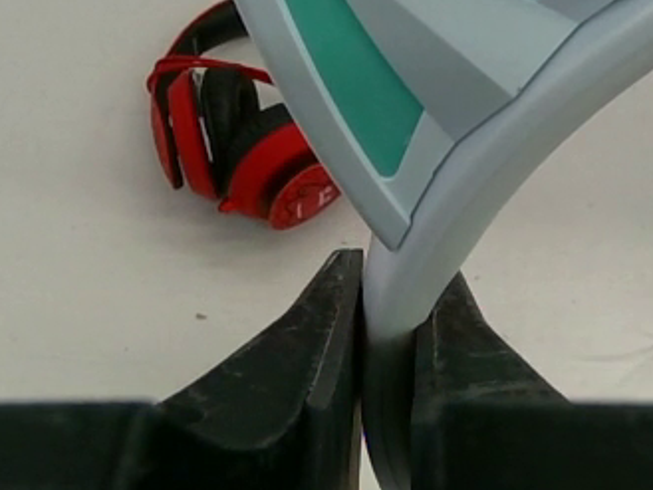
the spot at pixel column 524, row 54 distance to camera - 81 millimeters
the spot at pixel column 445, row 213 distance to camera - 93 millimeters
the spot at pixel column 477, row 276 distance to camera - 535 millimeters
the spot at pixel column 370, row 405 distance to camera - 114 millimeters
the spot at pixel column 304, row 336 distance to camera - 98 millimeters
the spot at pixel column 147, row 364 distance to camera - 519 millimeters
